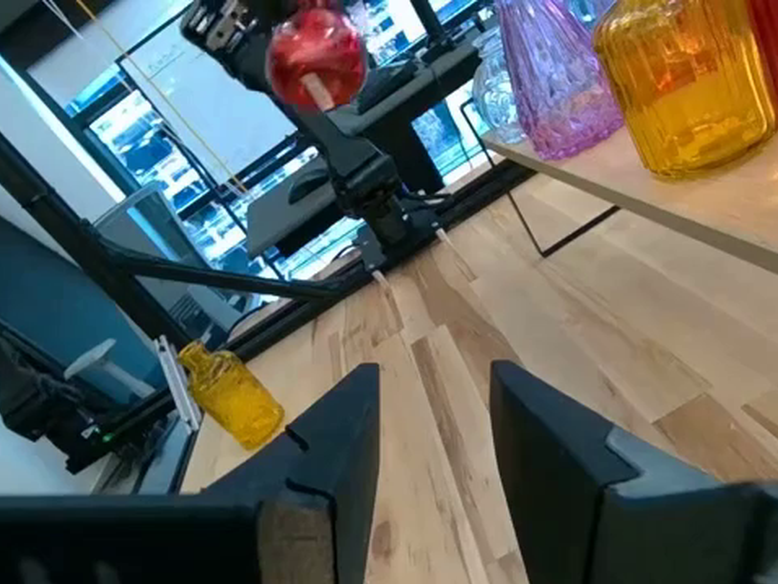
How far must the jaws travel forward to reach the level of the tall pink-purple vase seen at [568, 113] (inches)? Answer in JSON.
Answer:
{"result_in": 10.1}
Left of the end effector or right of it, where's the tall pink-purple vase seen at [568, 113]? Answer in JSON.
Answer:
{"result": "right"}
